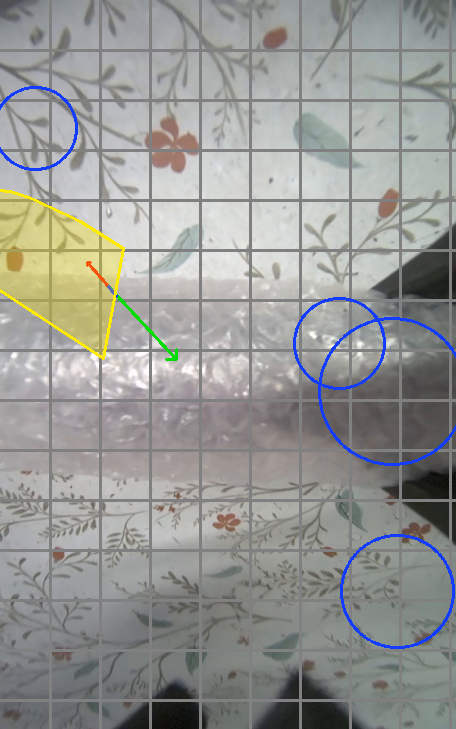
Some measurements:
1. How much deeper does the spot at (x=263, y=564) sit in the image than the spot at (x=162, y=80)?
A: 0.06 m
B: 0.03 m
A
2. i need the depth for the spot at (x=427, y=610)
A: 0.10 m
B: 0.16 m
B
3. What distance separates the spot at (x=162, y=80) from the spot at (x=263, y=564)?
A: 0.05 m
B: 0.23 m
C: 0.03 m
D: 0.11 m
B
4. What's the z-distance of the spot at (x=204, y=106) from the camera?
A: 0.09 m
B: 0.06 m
A
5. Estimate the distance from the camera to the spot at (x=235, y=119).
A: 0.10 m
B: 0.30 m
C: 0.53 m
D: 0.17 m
A
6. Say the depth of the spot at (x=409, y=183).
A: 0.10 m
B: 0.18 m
A
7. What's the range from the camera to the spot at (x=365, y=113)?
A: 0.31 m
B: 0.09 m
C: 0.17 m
B
